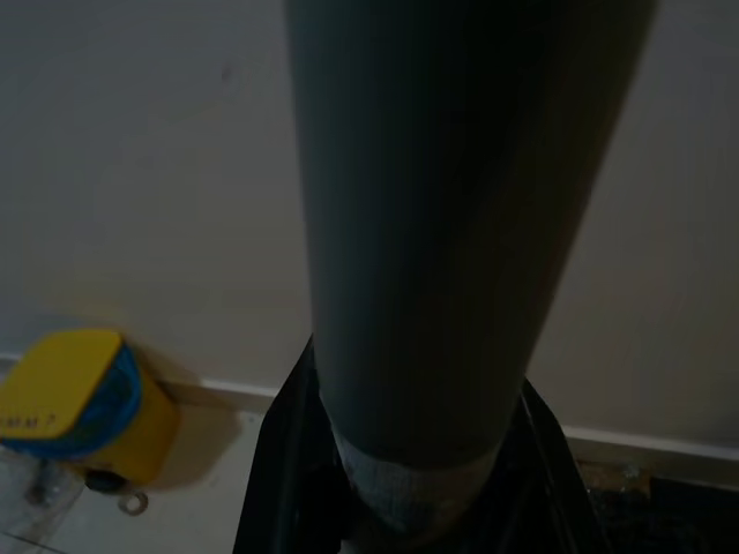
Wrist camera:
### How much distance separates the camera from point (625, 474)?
The distance between the lens and point (625, 474) is 28.4 in.

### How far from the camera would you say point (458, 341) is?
From the viewpoint of this photo, point (458, 341) is 2.2 in away.

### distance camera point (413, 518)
From the lens, point (413, 518) is about 2.5 in away.

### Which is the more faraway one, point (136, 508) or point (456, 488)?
Of the pair point (136, 508) and point (456, 488), the one farther out is point (136, 508).

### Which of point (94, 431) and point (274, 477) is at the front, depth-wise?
Comparing point (94, 431) and point (274, 477), the smaller distance from the camera belongs to point (274, 477).

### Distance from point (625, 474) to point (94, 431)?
The segment joining point (94, 431) and point (625, 474) has a length of 34.6 in.

